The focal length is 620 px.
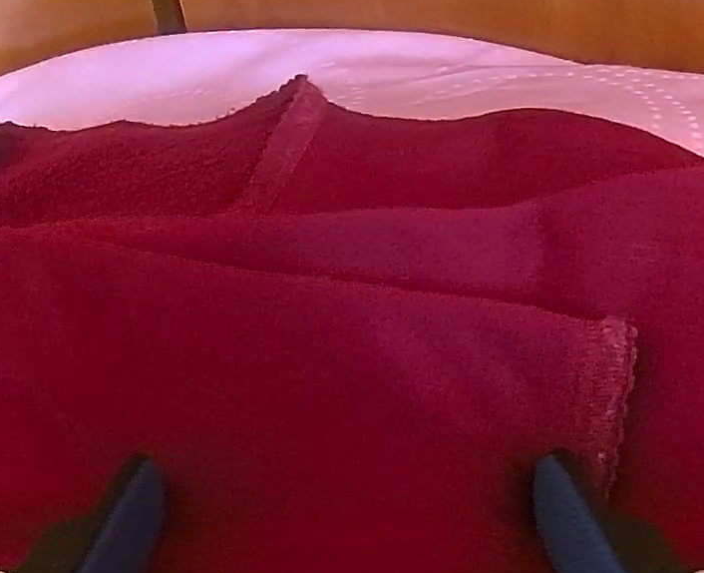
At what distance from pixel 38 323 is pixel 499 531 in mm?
103

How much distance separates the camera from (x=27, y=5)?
1.019 feet

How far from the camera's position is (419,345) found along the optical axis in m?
0.116

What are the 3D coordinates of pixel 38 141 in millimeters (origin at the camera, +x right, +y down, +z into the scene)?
(-124, -59, 219)

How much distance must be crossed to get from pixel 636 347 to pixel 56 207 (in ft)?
0.583

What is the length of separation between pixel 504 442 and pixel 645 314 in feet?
0.141

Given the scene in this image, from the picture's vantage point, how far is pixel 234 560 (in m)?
0.095

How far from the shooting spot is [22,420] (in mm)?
112

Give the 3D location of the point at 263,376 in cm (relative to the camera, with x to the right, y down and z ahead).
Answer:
(-1.7, 1.7, 11.5)

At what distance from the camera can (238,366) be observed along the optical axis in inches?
4.58

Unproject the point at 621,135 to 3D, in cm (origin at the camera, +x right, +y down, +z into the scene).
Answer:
(7.6, -4.3, 16.0)

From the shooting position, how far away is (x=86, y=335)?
12.2cm

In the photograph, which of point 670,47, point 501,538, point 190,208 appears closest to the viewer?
point 501,538

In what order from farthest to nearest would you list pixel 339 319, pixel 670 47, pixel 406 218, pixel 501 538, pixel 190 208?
pixel 670 47, pixel 190 208, pixel 406 218, pixel 339 319, pixel 501 538

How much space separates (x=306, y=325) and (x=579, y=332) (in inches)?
2.13

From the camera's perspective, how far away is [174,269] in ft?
0.425

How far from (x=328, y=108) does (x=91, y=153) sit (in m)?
0.087

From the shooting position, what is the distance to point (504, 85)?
0.243 metres

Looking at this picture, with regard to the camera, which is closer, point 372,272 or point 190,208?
point 372,272

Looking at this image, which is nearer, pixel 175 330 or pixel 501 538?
pixel 501 538

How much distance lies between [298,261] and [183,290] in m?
0.026

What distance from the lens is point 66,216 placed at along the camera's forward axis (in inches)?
7.36

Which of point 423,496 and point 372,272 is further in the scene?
point 372,272
